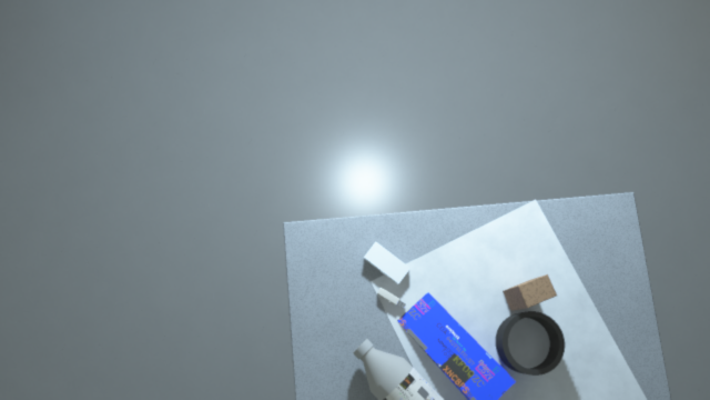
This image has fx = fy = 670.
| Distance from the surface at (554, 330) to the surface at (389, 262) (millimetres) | 263 |
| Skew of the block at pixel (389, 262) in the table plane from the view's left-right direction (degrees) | 38 |
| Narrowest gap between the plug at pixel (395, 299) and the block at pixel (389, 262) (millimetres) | 18 |
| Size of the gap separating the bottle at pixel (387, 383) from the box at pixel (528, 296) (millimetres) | 171 |
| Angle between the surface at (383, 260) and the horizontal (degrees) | 1 |
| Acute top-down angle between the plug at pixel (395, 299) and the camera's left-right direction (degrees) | 31 |
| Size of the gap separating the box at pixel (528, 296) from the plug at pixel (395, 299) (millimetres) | 153 |
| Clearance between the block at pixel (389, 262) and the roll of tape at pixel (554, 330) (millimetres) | 163 |
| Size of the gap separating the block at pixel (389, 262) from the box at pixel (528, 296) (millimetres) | 148 |
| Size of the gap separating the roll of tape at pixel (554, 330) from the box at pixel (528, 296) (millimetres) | 6 |
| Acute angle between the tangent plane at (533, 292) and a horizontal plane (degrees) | 0 |
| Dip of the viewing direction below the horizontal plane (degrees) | 78 |
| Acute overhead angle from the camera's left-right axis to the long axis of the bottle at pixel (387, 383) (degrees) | 46 |
